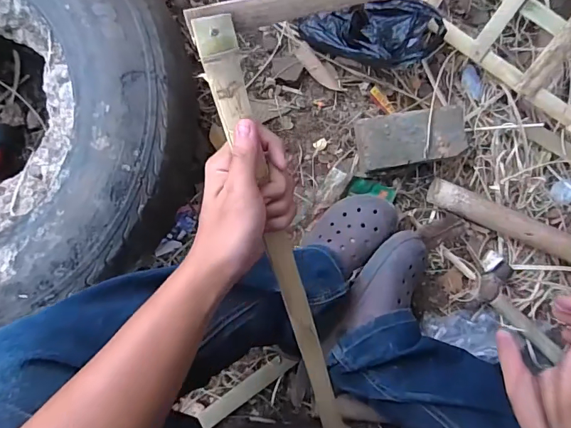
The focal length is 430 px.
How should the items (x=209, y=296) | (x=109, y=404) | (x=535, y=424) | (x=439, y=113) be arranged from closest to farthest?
(x=109, y=404), (x=209, y=296), (x=535, y=424), (x=439, y=113)

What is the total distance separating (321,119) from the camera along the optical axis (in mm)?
715

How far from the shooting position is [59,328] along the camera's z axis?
364 millimetres

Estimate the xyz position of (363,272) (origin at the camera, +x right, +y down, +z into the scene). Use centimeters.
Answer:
(11.8, 8.6, 63.6)

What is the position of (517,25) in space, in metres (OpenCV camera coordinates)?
(0.419, -0.339, 0.727)

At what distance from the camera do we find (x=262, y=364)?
2.272 ft

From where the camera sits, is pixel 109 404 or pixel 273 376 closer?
pixel 109 404

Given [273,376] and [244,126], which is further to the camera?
[273,376]

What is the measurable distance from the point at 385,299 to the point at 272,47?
0.447 m

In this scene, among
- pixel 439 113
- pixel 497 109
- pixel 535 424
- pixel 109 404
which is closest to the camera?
pixel 109 404

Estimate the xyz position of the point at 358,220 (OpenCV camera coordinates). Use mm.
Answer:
(112, 9, 644)

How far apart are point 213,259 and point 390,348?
1.148 ft

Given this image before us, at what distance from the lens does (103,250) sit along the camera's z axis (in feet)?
1.612

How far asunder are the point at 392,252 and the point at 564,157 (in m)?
0.370

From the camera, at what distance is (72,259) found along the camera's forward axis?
48.2 cm

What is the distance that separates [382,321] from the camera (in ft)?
1.958

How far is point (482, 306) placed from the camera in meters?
0.723

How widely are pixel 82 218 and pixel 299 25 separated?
45.2cm

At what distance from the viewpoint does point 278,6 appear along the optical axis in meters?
0.301

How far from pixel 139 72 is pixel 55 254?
0.221 metres

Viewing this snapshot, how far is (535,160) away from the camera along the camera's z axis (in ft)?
2.328

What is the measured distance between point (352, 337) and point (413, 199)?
261 millimetres
